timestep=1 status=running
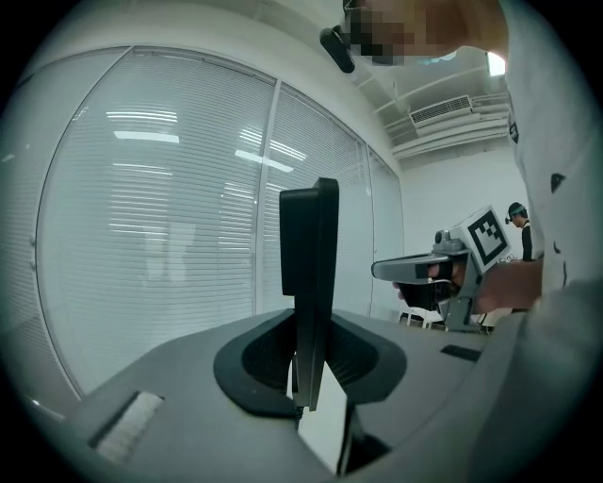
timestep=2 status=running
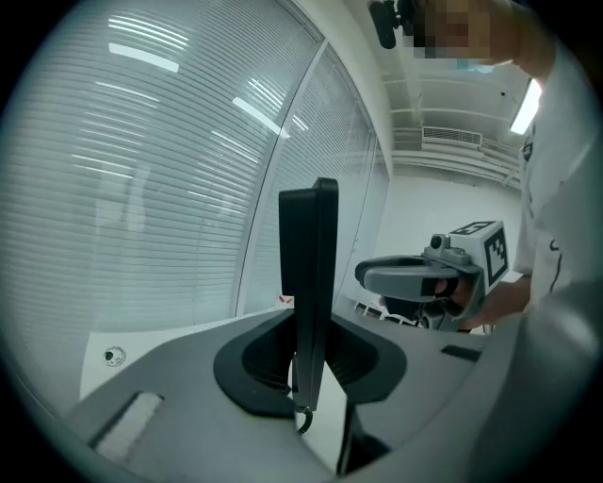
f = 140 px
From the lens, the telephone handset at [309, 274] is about 7.6 cm away.
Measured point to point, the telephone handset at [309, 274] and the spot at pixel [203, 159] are 45.8 cm apart.
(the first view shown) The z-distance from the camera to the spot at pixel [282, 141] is 71.7 cm.
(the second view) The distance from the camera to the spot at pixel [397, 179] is 201.9 cm.
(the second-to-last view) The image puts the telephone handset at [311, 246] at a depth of 7.6 cm.
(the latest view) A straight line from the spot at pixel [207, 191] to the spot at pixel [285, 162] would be 33.5 cm long.
